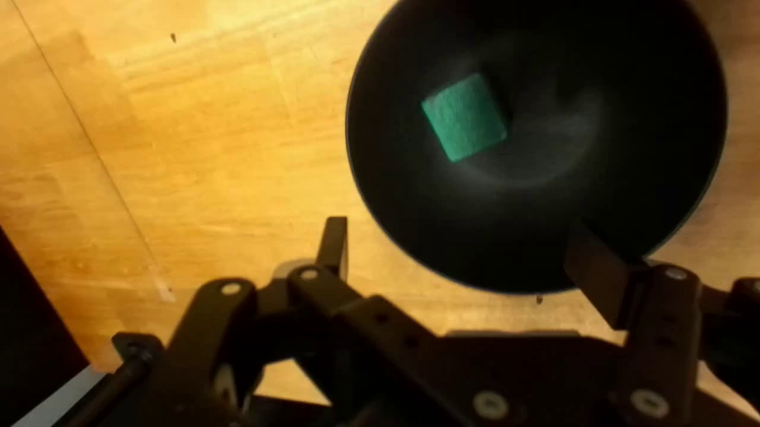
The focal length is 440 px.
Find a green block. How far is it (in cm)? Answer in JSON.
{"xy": [465, 117], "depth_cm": 26.5}
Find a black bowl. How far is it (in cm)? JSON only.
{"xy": [640, 136], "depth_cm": 23.5}
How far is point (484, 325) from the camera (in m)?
0.363
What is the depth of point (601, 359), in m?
0.088
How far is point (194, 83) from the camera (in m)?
0.354
